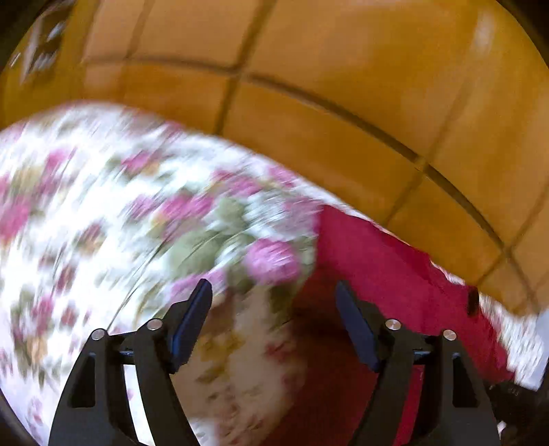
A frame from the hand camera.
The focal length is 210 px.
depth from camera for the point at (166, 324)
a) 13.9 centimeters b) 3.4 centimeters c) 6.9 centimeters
c) 6.9 centimeters
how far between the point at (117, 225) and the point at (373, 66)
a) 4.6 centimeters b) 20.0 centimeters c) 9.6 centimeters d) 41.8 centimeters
d) 41.8 centimeters
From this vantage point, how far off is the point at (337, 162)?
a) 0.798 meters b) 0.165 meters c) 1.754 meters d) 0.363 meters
d) 0.363 meters
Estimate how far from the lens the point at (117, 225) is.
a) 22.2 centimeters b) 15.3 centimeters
b) 15.3 centimeters
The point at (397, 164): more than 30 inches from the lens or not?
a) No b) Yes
a) No
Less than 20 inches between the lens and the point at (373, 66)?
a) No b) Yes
b) Yes
